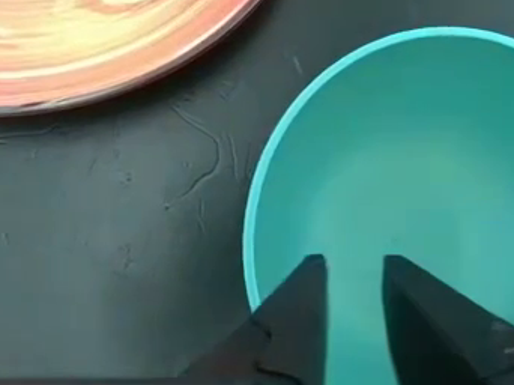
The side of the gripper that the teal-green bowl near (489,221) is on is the right.
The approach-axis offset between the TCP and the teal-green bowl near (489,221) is 11.3 centimeters.
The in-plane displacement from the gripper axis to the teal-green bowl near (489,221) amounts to 7.2 centimeters right and 3.4 centimeters down.
